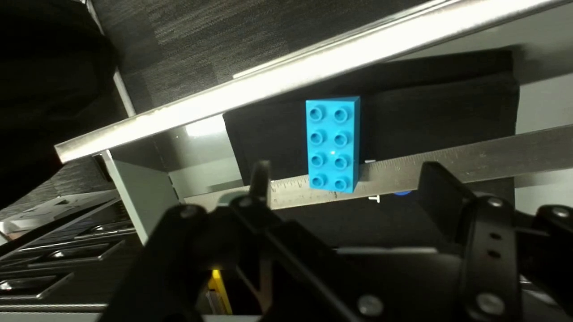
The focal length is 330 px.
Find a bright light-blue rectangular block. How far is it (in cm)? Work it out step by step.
Pixel: (330, 146)
Edges: (333, 98), (333, 191)
Size in the image = 191 - 98 = 93 px
Physical size ~ 6.6 cm
Depth = focal length * physical size / size in the image = 330 * 6.6 / 93 = 23.4 cm
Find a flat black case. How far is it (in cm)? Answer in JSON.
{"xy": [429, 107], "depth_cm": 23.5}
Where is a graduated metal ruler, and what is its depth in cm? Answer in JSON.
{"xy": [506, 157], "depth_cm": 20.0}
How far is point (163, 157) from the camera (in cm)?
35.6
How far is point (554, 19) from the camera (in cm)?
21.6
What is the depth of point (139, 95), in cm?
146.1
